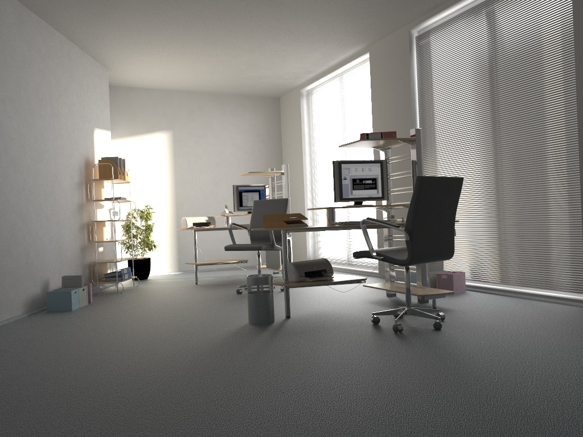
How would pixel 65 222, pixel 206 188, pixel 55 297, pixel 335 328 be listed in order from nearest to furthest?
pixel 335 328 < pixel 55 297 < pixel 65 222 < pixel 206 188

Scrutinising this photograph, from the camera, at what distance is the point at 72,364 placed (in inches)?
117

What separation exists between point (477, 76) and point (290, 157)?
4.23m

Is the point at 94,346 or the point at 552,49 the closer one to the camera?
the point at 94,346

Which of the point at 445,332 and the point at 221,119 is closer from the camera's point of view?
the point at 445,332

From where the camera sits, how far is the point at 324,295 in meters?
5.23

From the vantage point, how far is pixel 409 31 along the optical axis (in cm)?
583

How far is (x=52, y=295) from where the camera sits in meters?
4.92

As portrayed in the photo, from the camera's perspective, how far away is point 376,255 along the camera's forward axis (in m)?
3.53

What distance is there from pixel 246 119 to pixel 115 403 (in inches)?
275

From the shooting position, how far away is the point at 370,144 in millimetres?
4643

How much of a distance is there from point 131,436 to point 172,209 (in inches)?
256

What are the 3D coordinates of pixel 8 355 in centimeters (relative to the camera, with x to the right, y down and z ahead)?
(-182, 88, 325)

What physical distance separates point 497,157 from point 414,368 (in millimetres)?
2928

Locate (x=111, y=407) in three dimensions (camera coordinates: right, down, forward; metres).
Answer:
(-0.80, 0.84, 2.24)

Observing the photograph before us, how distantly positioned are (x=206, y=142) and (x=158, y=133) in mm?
795

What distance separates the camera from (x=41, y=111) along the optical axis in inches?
203

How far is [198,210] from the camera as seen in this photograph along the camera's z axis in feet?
27.5

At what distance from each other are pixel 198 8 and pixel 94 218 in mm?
2723

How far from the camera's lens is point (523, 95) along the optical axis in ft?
14.9

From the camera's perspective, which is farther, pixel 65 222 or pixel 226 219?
pixel 226 219

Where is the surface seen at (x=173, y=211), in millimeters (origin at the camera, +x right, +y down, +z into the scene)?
(-1920, -116, 8208)

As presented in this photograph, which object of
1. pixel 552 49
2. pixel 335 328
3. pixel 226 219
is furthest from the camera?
pixel 226 219
